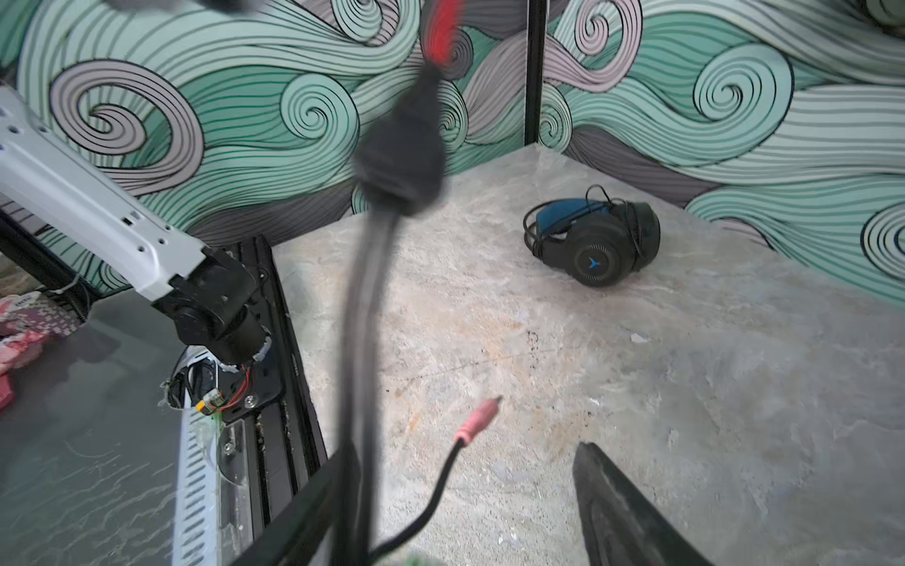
Sorting detections by x ascending, would the black headphones come before or after an object sitting exactly at the image centre?
a. before b. after
b.
If y increases upward from the bottom of the image, is the y of the pink plug minus the y of the black headphones positive or negative?
a. negative b. positive
a.
If a rail moved the gripper sideways until it reached the black headphones, would it carry the gripper right or left in the camera image?
a. left b. right
b.
